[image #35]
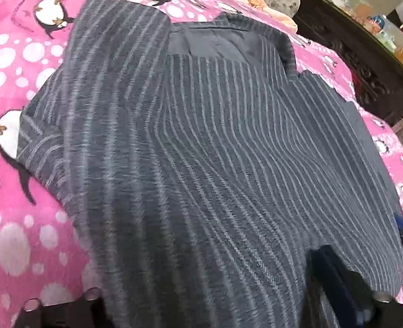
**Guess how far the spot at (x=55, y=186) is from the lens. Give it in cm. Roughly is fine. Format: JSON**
{"answer_cm": 10}

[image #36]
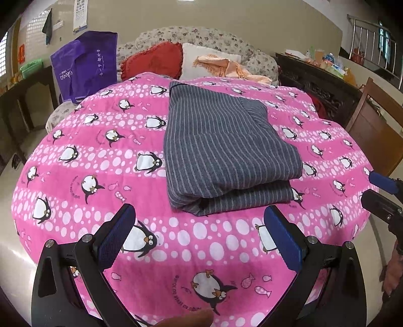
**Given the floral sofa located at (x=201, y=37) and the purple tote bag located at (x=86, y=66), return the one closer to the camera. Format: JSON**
{"answer": "purple tote bag"}

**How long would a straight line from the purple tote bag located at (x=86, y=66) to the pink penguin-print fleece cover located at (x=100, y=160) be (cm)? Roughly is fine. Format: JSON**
{"answer_cm": 57}

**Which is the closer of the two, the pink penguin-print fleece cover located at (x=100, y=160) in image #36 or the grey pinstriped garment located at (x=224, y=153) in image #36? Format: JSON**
{"answer": "grey pinstriped garment"}

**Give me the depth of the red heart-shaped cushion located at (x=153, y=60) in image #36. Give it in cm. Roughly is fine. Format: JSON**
{"answer_cm": 78}

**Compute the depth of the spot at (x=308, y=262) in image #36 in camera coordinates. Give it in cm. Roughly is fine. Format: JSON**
{"answer_cm": 5}

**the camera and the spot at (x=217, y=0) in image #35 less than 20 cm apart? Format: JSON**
{"answer": false}

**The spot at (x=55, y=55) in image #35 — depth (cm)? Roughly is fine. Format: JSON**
{"answer_cm": 14}

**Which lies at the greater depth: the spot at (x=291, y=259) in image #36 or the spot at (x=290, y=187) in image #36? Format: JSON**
{"answer": "spot at (x=290, y=187) in image #36"}

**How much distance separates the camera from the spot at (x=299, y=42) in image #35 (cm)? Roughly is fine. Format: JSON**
{"answer_cm": 49}

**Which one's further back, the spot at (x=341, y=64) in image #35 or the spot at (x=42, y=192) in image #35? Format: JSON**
{"answer": "spot at (x=341, y=64) in image #35"}

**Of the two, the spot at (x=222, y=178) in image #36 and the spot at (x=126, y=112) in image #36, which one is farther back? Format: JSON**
{"answer": "spot at (x=126, y=112) in image #36"}

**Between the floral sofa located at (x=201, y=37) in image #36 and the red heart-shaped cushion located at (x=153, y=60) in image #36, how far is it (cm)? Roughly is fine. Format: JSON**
{"answer_cm": 39}

